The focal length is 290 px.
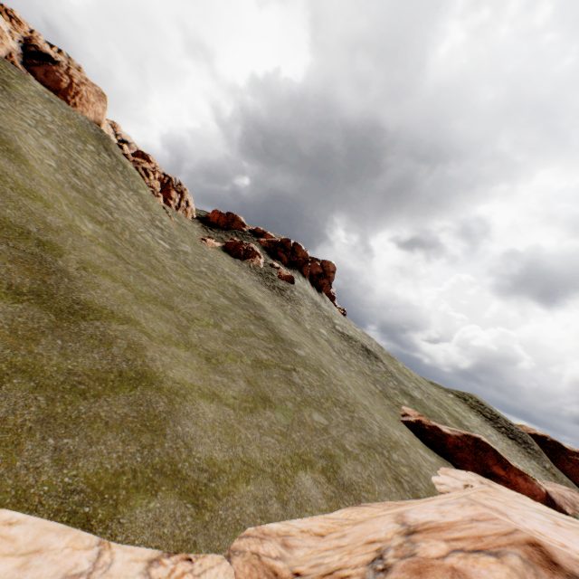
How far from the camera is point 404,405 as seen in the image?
102 feet

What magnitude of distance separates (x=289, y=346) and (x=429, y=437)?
631 inches

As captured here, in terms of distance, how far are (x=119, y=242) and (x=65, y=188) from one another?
4.20 meters

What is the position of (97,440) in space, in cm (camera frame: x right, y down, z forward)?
(-452, 354, 681)

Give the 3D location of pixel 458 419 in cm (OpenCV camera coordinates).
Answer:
(2288, 1760, 3925)

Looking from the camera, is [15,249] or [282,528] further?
[15,249]

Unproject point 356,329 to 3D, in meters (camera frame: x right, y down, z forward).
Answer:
(13.04, 7.79, 56.00)

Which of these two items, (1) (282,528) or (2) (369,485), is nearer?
(1) (282,528)

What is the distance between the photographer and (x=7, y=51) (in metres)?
32.4

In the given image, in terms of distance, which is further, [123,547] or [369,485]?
[369,485]

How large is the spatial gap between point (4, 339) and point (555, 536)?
13.0 m

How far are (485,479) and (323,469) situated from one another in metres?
16.2

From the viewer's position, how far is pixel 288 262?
50969mm

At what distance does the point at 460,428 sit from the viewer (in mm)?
35781

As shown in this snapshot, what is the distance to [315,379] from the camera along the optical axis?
18.9m

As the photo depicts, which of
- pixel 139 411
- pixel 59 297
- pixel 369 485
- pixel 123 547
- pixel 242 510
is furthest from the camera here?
pixel 369 485

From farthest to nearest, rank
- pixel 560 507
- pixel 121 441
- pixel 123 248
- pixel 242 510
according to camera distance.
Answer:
1. pixel 560 507
2. pixel 123 248
3. pixel 242 510
4. pixel 121 441

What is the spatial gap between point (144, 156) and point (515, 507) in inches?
2123

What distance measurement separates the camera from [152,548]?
5.65 metres

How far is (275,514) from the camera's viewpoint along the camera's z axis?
8227 mm

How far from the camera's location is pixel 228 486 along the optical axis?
8016mm

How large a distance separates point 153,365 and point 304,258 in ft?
148

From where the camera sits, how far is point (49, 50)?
3781 cm
